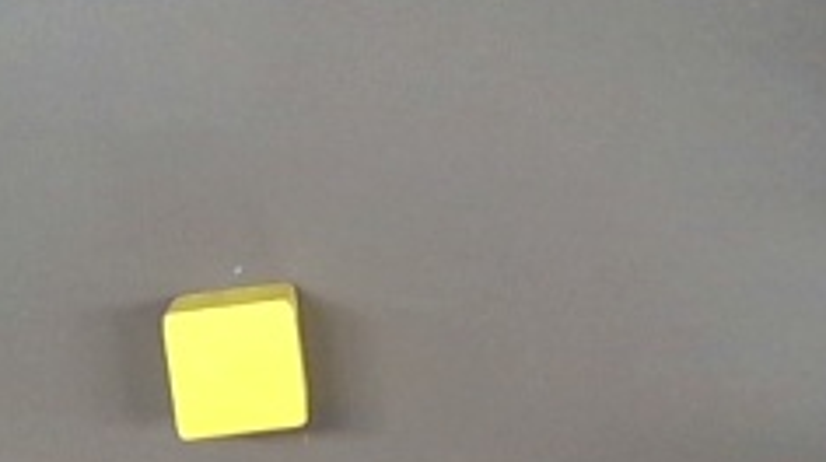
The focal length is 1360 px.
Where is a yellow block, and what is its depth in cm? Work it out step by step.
Location: (229, 341)
Endpoints: (227, 293), (244, 432)
Span in pixels = √((244 - 227)² + (432 - 293)²) = 140 px
Real span ≈ 5.3 cm
Distance from the camera = focal length · real span / span in pixels = 1360 · 5.3 / 140 = 51.5 cm
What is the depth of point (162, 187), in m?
0.549
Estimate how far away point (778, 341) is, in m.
0.554
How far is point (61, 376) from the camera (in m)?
0.566
